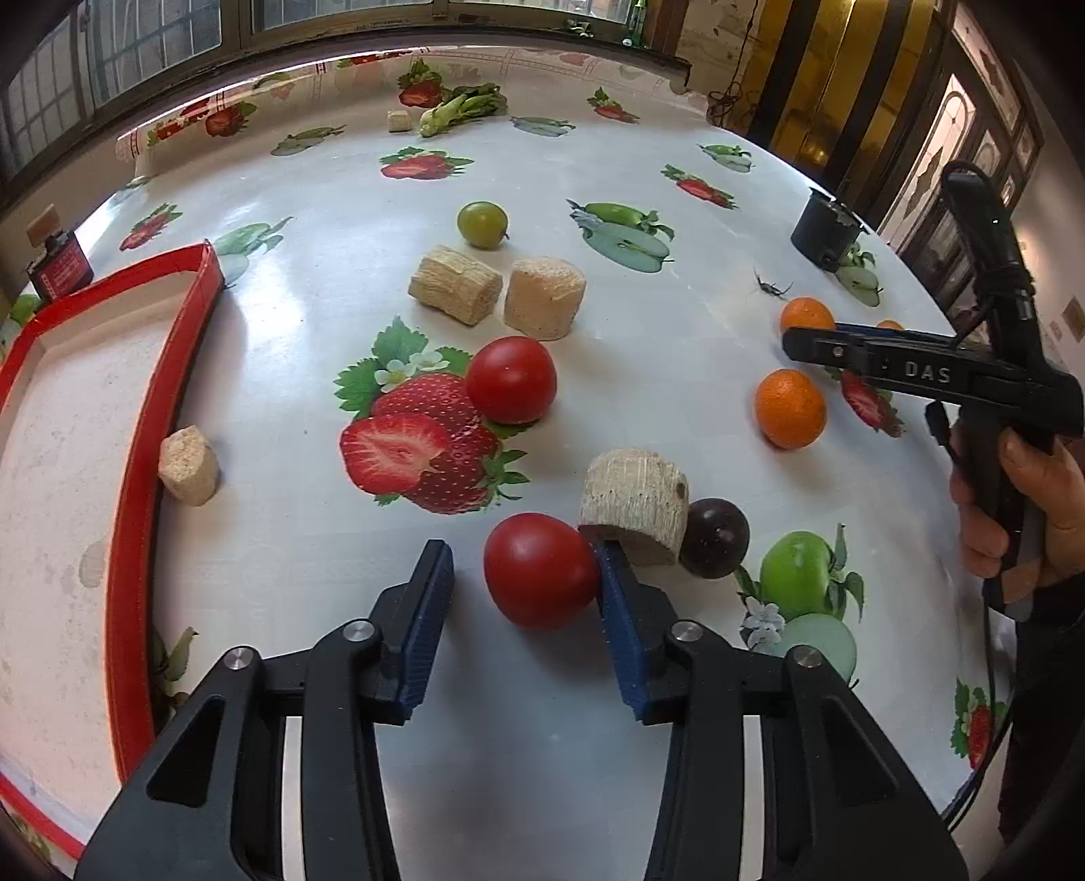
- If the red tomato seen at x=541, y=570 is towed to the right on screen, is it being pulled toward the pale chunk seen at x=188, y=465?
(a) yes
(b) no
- b
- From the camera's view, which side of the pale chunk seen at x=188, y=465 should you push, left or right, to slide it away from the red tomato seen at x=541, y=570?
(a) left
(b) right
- b
